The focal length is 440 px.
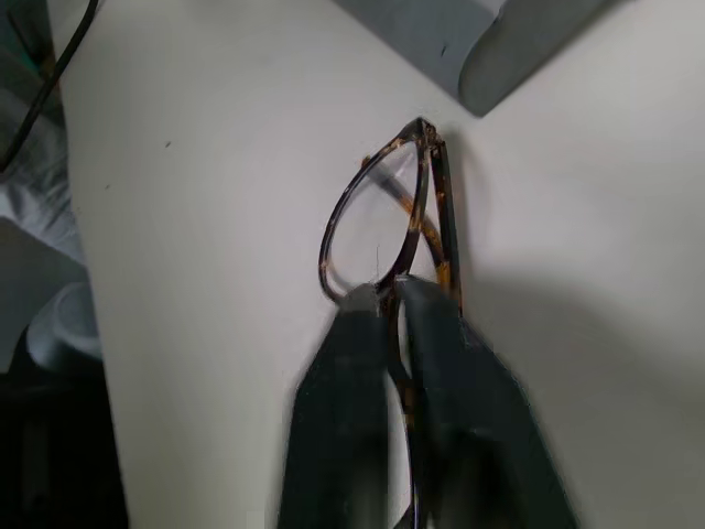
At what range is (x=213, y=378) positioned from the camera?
0.148m

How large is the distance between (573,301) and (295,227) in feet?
0.304

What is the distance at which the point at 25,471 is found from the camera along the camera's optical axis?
10.19 inches

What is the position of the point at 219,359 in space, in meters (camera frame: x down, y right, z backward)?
(0.034, -0.045, -0.150)

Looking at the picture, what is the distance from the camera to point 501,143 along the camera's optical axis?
0.442 feet

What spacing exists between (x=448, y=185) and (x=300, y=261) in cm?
5.6

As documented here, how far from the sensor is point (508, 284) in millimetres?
116

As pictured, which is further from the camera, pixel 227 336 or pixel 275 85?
pixel 275 85

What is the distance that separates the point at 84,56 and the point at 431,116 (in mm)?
264

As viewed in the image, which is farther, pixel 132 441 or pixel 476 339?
pixel 132 441

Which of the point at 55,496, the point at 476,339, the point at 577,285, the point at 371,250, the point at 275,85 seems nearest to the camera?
the point at 476,339

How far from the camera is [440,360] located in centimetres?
6.8

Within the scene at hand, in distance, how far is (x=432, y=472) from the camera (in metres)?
0.064

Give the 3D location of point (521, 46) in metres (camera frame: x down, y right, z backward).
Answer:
(-0.066, 0.053, -0.133)

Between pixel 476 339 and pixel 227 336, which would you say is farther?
pixel 227 336

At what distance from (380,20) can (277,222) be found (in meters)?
0.080

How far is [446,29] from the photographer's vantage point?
0.420ft

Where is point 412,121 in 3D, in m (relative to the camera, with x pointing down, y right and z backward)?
(-0.047, 0.021, -0.144)

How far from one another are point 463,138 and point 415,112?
0.88 inches

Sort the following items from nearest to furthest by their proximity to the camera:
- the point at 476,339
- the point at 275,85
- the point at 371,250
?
the point at 476,339 → the point at 371,250 → the point at 275,85

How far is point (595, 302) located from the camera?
0.350 feet

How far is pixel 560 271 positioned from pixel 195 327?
0.403 ft

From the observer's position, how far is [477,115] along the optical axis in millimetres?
143
